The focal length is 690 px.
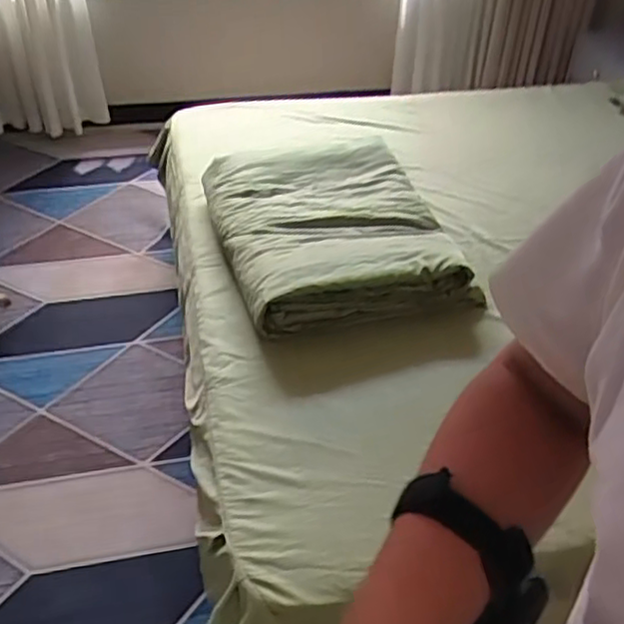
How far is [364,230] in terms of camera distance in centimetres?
173.9

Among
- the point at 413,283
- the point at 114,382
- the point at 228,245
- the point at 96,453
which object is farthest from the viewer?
the point at 114,382

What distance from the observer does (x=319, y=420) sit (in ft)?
4.71

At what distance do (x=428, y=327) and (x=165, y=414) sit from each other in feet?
3.03

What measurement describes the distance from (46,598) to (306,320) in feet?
2.98

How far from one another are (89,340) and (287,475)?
1398 millimetres

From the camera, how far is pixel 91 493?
6.239 feet

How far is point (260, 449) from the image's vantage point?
1365 mm

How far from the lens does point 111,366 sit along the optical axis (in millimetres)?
2343

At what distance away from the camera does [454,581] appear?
378mm

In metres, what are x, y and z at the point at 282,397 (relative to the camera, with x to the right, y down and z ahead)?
(-0.065, 0.187, 1.502)

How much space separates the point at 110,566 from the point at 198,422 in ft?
1.59

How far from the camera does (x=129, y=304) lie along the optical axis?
2.65m

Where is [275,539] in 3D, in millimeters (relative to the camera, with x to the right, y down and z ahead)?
(-64, 393, 1184)

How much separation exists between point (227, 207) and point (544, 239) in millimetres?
1526

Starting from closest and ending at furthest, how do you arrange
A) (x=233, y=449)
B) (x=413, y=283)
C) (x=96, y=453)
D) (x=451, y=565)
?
(x=451, y=565) → (x=233, y=449) → (x=413, y=283) → (x=96, y=453)

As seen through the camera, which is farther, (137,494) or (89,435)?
(89,435)

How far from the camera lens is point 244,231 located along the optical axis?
70.38 inches

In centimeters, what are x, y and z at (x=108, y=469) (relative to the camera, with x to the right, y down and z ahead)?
(-57.8, 44.8, 195.9)

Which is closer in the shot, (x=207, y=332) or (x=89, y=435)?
(x=207, y=332)

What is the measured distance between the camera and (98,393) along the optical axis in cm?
224.2

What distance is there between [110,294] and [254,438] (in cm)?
155.1

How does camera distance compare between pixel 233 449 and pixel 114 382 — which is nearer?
pixel 233 449
